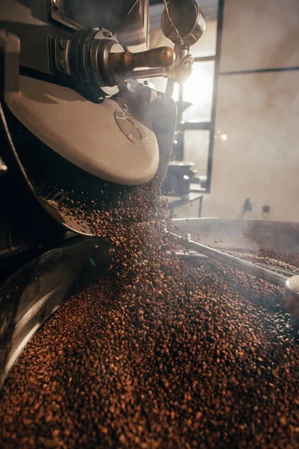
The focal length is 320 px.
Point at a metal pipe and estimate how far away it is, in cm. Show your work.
Location: (142, 74)
Edges: (113, 75), (167, 72)
Apparent size = sqrt((167 - 113)^2 + (75 - 72)^2) = 54 px
Real size: about 12.0 cm
Distance from the camera = focal length * real size / apparent size = 320 * 12.0 / 54 = 71.1 cm
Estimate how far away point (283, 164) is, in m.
2.29
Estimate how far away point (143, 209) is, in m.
0.85
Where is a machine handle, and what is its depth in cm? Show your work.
Location: (143, 59)
Edges: (112, 63), (175, 55)
Apparent size = sqrt((175 - 112)^2 + (63 - 55)^2) = 64 px
Real size: about 12.5 cm
Distance from the camera = focal length * real size / apparent size = 320 * 12.5 / 64 = 62.5 cm
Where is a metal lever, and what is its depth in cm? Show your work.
Location: (232, 261)
Edges: (166, 233), (284, 282)
Apparent size = sqrt((284 - 166)^2 + (282 - 233)^2) = 128 px
Real size: about 33.1 cm
Distance from the camera = focal length * real size / apparent size = 320 * 33.1 / 128 = 82.8 cm
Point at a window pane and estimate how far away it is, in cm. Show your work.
Location: (199, 93)
Edges: (195, 121), (204, 62)
Apparent size = sqrt((204 - 195)^2 + (121 - 62)^2) = 60 px
Real size: about 47.3 cm
Distance from the camera = focal length * real size / apparent size = 320 * 47.3 / 60 = 252.3 cm
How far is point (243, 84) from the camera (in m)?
2.25
